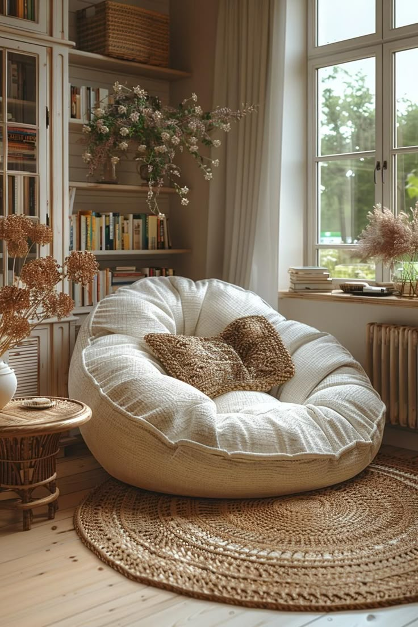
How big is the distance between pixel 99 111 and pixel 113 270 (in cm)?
95

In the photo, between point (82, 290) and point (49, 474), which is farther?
point (82, 290)

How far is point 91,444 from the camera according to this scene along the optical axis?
9.58 ft

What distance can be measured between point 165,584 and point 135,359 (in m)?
1.12

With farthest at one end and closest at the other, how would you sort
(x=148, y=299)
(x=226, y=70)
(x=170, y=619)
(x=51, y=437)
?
(x=226, y=70), (x=148, y=299), (x=51, y=437), (x=170, y=619)

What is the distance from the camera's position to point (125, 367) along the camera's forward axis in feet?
9.62

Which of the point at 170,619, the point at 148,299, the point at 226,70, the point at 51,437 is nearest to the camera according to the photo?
the point at 170,619

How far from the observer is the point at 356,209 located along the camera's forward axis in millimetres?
4094

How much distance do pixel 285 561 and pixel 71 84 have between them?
294 centimetres

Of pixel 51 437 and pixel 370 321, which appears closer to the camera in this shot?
pixel 51 437

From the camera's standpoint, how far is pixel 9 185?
3.31 m

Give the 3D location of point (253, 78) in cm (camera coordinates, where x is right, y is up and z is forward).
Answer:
(25, 136, 409)

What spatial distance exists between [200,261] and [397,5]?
5.96ft

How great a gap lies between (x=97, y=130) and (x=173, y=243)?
3.41 ft

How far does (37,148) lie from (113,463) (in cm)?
157

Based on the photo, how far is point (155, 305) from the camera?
3490mm

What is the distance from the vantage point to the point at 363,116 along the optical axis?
4020 millimetres

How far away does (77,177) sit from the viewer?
4109 millimetres

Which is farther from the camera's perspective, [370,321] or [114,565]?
[370,321]

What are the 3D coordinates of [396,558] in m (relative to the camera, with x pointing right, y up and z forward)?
(0.60, -0.78, 2.25)

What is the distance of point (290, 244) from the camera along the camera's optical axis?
424 cm

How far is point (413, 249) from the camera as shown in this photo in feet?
11.6

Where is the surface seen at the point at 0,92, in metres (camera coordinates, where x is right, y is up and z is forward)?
(-0.96, 1.02, 3.26)
